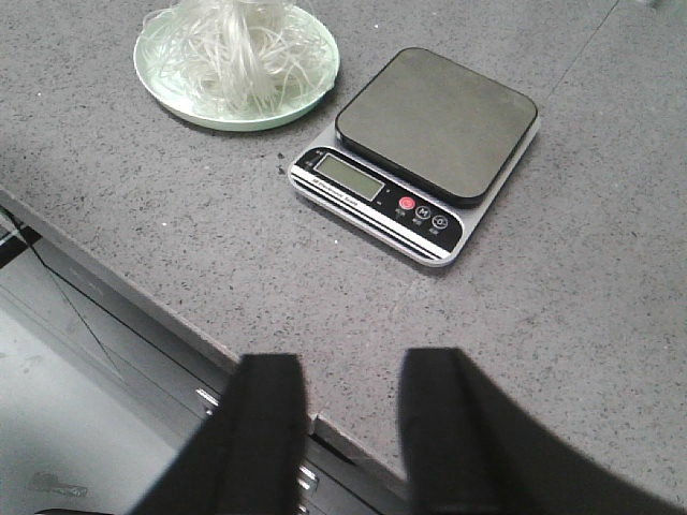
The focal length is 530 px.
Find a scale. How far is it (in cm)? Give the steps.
Position in the image: (415, 158)
Opposite edges: (349, 104), (494, 197)
Span in the image = √((494 − 349)² + (197 − 104)²) = 172 px
Actual span ≈ 13.9 cm
Distance = focal length × actual span ÷ span in the image = 530 × 13.9 ÷ 172 = 42.8 cm
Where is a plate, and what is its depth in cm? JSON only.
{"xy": [167, 90], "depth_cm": 46.2}
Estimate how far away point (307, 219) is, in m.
0.413
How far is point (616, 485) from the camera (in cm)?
7.1
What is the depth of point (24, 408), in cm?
103.4
